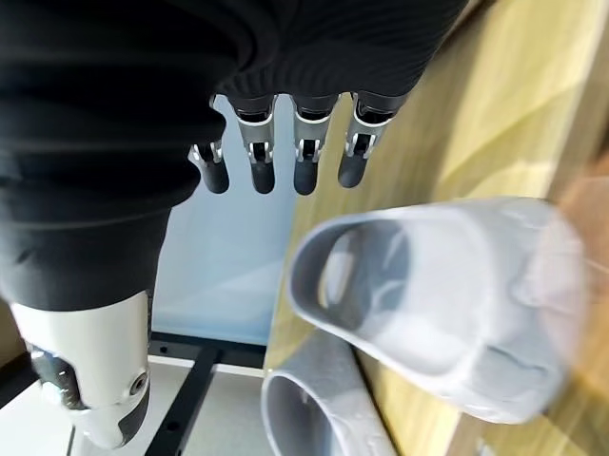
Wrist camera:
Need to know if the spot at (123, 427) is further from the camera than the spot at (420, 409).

No.

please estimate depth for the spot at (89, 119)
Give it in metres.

Depth: 0.045m.

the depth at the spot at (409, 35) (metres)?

It's 0.061m away.

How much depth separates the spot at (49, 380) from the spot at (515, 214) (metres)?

Close to 0.033m.

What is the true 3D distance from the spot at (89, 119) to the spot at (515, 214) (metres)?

I get 0.124m.

